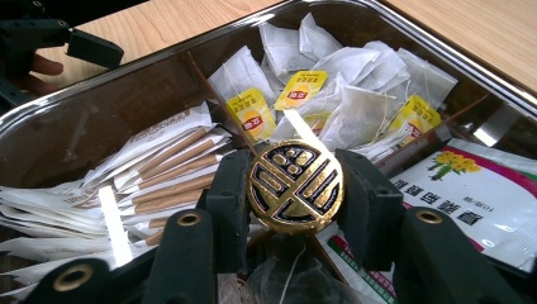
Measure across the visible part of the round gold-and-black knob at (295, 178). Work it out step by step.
True span ≈ 3.1 cm
Edge pixels: (295, 139), (295, 233)
Apparent span = 233 - 139 = 94 px
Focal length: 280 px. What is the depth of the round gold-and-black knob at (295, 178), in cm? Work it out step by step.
Depth = focal length * true span / apparent span = 280 * 3.1 / 94 = 9.2 cm
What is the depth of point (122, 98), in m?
0.172
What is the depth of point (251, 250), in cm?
10.7
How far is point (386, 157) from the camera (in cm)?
13.3
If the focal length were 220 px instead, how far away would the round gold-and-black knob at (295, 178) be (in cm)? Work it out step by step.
Depth = focal length * true span / apparent span = 220 * 3.1 / 94 = 7.3 cm
